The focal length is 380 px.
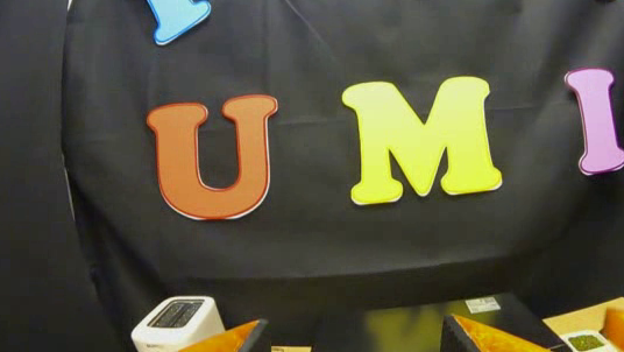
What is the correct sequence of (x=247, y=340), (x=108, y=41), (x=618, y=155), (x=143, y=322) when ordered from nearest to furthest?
(x=247, y=340), (x=143, y=322), (x=618, y=155), (x=108, y=41)

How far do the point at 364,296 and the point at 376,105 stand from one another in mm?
453

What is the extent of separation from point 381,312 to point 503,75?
611mm

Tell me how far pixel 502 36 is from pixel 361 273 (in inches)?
26.57

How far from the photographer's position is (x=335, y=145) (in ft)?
2.454

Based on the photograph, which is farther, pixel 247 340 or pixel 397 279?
pixel 397 279

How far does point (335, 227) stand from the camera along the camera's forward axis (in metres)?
0.747

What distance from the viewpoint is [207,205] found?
77.0 centimetres

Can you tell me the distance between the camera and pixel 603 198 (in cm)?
68.1

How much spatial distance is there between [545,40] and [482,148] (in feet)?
1.095

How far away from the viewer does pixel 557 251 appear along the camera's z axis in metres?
0.702

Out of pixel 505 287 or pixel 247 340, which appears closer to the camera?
pixel 247 340

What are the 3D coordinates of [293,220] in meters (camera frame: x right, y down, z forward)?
(-0.038, 0.104, 0.754)

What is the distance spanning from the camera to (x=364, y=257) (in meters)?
0.740

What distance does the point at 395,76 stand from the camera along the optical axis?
0.746 metres

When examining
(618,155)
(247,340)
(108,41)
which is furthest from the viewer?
(108,41)

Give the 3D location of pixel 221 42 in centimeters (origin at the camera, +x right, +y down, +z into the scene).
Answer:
(-21.2, -33.8, 77.6)

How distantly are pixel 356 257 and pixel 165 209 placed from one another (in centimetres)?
42.9

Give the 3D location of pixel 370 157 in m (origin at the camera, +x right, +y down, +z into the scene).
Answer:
(0.119, -0.041, 0.744)

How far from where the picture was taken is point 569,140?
678mm

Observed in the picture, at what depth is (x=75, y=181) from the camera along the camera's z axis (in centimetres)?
76.9

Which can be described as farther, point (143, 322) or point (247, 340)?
point (143, 322)

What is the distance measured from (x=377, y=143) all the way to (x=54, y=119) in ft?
2.418
